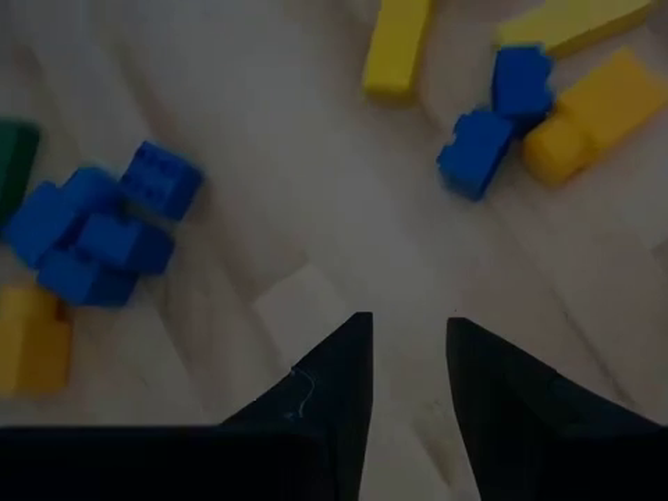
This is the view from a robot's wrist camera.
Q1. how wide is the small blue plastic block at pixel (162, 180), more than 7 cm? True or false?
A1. False.

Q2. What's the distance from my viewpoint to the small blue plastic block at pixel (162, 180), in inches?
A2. 9.5 in or so.

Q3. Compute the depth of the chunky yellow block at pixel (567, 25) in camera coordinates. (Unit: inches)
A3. The depth is 8.5 in.

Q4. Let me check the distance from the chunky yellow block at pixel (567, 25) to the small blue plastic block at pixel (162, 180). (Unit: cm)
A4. Roughly 21.9 cm in a straight line.

